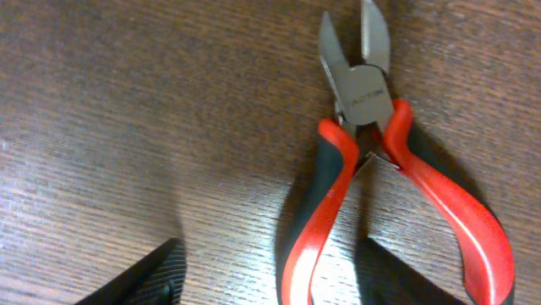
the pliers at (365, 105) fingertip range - 0.058 metres
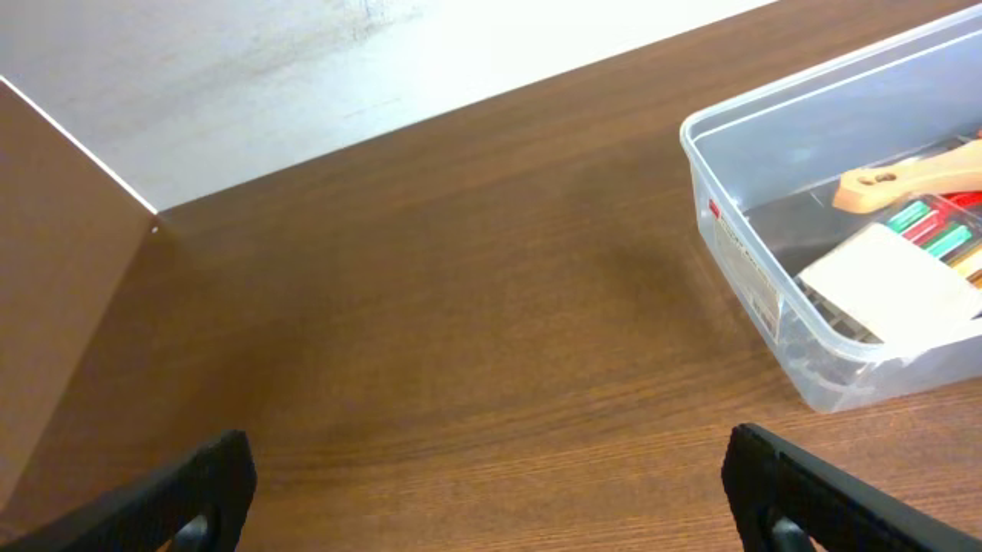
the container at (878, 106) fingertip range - 0.379 metres
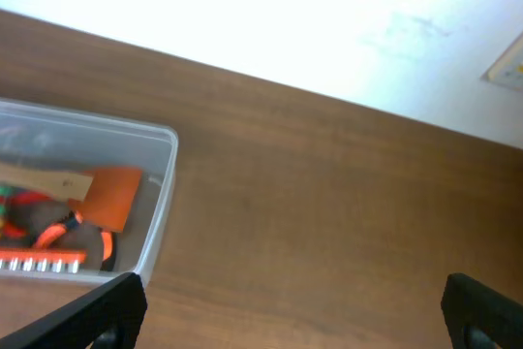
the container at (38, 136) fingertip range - 0.449 metres
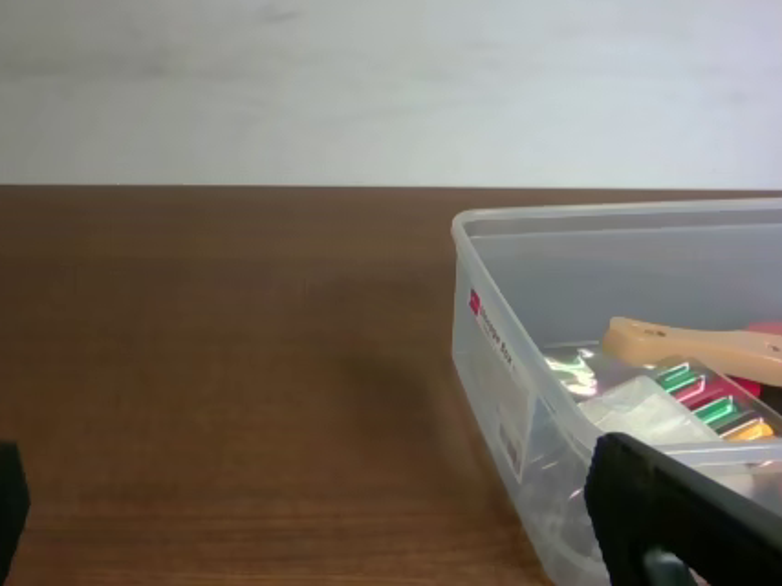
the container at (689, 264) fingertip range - 0.369 metres
